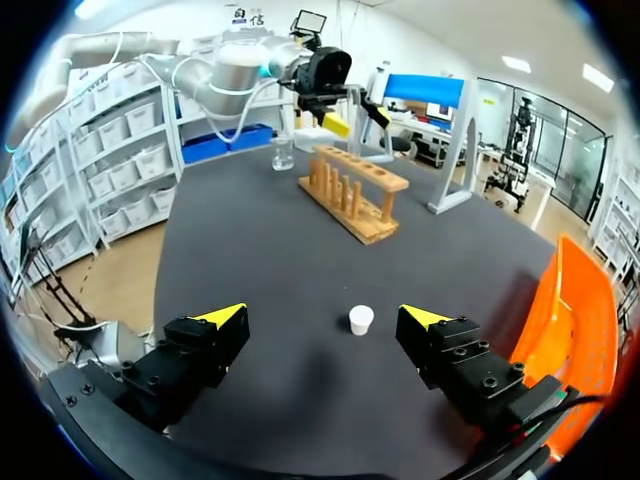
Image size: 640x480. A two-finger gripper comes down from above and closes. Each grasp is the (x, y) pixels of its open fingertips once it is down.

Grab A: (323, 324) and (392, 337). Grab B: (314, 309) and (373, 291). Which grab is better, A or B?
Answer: A

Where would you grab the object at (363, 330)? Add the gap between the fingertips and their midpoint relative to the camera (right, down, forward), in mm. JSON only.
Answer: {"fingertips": [[338, 320], [380, 329]], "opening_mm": 42, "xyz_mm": [33, 87, 187]}

